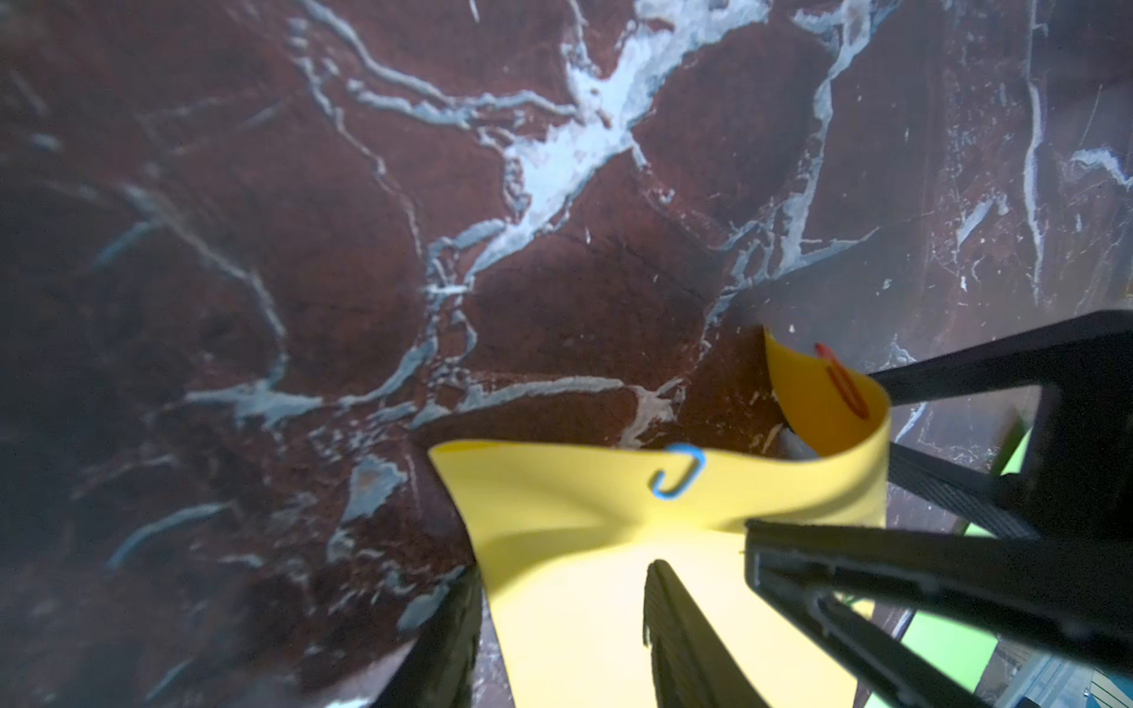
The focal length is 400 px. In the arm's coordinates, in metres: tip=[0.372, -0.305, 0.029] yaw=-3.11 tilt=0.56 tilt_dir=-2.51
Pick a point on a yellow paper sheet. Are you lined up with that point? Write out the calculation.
Yellow paper sheet: at (583, 509)
Where the gripper would land: (552, 558)
Offset right in the image ≈ 0.008 m
Offset up in the image ≈ 0.011 m
Image right, in the arm's axes = (cos(yaw), sin(yaw)) = (cos(-3.11), sin(-3.11)) = (-1.000, -0.032)
Image up, in the arm's axes = (-sin(yaw), cos(yaw)) = (0.032, -1.000)
Move = offset right * image right + offset up * image up = 0.008 * (-1.000, -0.032) + 0.011 * (0.032, -1.000) = (-0.008, -0.011) m
Target = tip + move = (0.372, -0.305) + (-0.008, -0.011) = (0.364, -0.316) m
Distance to move = sqrt((-0.008)^2 + (-0.011)^2) = 0.014 m
Lined up (within 0.02 m)? 0.014 < 0.02, so yes
